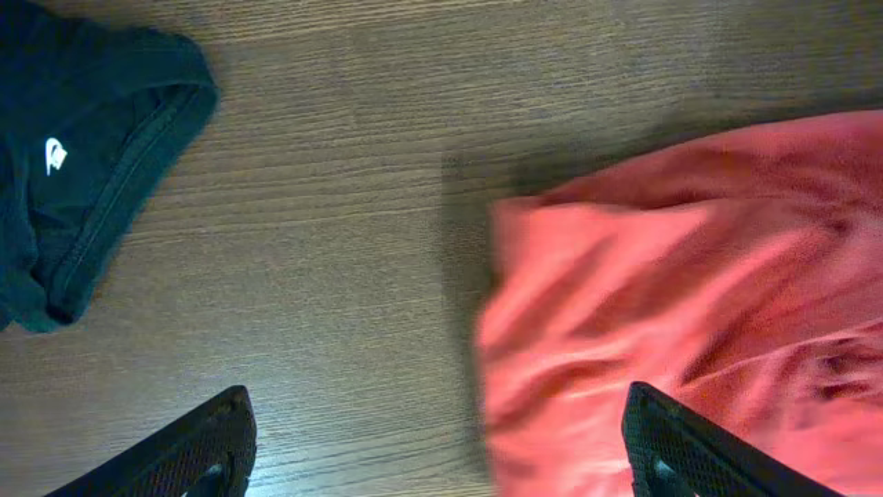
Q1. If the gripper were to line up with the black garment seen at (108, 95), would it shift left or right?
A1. Left

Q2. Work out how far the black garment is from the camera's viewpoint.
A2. 22.4 cm

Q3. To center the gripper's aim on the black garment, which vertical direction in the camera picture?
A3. Up

